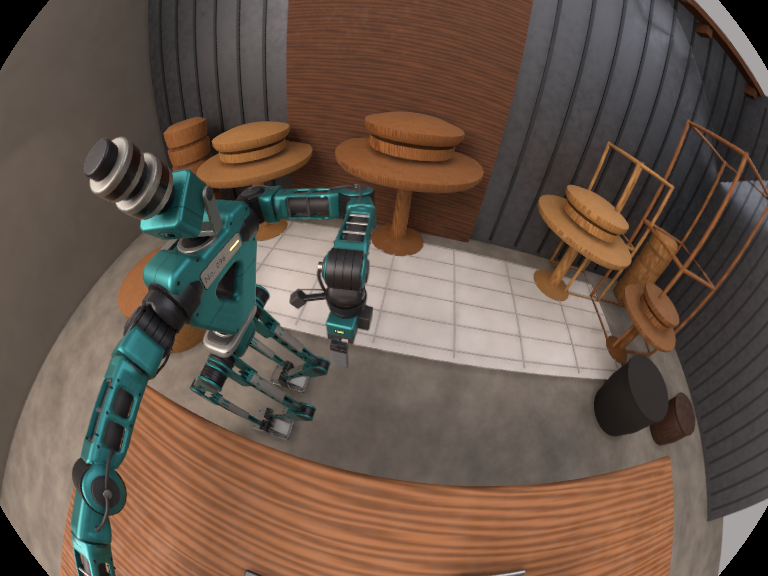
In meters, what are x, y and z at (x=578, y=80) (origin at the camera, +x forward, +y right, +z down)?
(1.146, 1.426, -1.522)

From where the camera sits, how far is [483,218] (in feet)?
7.342

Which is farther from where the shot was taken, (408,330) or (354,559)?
(408,330)

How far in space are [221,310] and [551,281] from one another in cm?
236.3

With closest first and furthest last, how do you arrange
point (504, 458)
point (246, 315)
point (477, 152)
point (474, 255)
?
point (246, 315) < point (504, 458) < point (477, 152) < point (474, 255)

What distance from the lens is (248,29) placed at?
1.220m

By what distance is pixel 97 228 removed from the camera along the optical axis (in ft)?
4.856

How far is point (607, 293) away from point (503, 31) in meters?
2.608

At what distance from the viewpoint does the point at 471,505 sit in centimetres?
39.9

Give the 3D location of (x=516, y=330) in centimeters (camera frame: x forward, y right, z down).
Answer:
(169.5, 93.0, 29.8)

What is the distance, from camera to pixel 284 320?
1.587 meters

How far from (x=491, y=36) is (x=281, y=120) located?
1.781 m

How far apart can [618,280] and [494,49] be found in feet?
9.174

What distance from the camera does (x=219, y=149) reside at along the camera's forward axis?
4.639 ft

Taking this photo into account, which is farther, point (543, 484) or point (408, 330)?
point (408, 330)

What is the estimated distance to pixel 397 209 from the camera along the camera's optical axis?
2000 mm

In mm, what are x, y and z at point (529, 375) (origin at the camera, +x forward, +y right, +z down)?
(1482, 941, 566)

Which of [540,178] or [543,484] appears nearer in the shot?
[543,484]

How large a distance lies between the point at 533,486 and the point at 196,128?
286.2cm

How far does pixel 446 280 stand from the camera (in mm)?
1957

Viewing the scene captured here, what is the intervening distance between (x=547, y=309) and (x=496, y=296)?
474 mm

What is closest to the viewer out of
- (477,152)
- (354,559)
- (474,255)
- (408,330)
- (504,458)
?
(354,559)

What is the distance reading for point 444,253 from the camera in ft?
7.185
